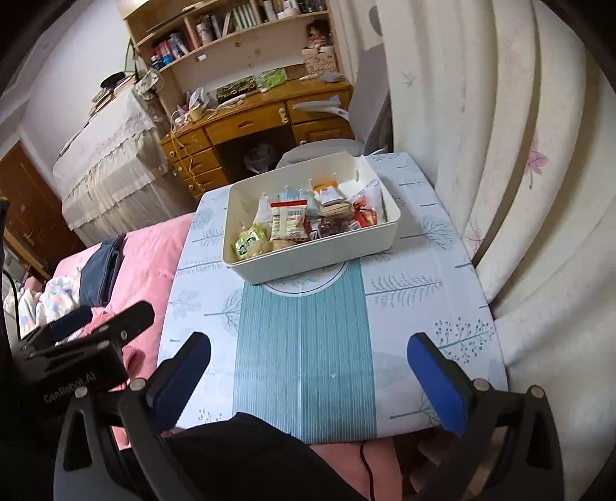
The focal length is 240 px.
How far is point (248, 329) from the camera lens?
408 millimetres

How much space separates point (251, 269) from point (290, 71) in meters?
1.59

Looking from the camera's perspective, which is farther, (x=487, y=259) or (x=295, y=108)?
(x=295, y=108)

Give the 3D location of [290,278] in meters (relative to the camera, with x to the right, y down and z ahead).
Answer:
(-0.033, 0.025, 0.447)

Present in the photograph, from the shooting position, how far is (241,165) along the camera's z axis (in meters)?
1.58

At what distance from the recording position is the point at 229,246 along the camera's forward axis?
0.43 m

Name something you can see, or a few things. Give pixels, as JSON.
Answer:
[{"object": "thin black cable", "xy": [369, 472]}]

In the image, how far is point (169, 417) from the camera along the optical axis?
0.07 metres

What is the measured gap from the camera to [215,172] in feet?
4.48

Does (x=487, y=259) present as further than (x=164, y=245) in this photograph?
No

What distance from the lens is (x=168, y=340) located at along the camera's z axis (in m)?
0.43

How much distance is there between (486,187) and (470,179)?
0.05m

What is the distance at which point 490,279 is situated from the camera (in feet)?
1.04

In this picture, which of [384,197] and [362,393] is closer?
[362,393]

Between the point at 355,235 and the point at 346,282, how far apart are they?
0.304 feet

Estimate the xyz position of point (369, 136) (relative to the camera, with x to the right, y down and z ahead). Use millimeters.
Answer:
(198, -419, 665)

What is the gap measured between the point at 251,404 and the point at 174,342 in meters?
0.22

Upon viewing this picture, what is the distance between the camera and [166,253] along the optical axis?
2.530 feet
